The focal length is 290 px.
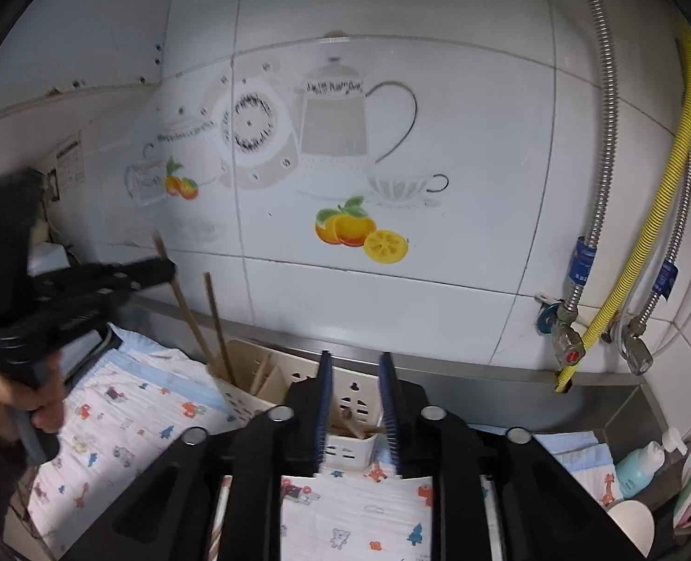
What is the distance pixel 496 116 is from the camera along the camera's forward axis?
20.3 cm

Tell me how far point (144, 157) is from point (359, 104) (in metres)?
0.313

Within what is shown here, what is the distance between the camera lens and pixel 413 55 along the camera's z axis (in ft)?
0.639

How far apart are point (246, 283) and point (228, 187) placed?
12.9 centimetres

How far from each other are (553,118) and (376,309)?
29.0 cm

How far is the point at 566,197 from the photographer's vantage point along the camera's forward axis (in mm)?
214

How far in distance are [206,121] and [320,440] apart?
0.343 meters

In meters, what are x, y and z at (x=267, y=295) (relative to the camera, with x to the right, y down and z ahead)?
(-0.102, 0.019, 0.366)

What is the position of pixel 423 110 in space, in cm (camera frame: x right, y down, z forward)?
(7.0, -15.5, 22.0)

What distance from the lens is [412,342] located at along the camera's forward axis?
1.131 feet

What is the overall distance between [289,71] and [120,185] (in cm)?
33.9

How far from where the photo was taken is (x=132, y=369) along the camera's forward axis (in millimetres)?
426

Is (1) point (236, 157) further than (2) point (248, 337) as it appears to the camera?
No

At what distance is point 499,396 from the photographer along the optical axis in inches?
12.78

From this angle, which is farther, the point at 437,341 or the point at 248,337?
the point at 248,337

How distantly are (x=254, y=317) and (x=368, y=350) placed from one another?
0.549ft

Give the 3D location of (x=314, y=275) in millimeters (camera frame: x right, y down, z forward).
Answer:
(-36, -6, 334)

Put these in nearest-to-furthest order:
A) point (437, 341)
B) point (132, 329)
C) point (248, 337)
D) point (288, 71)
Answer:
point (288, 71) < point (437, 341) < point (248, 337) < point (132, 329)

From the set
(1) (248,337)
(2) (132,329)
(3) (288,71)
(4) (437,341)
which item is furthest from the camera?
(2) (132,329)

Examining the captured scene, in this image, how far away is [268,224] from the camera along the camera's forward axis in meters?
0.315

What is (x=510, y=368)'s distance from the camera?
1.062 feet

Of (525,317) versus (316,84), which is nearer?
(316,84)

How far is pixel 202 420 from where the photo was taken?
0.361 metres
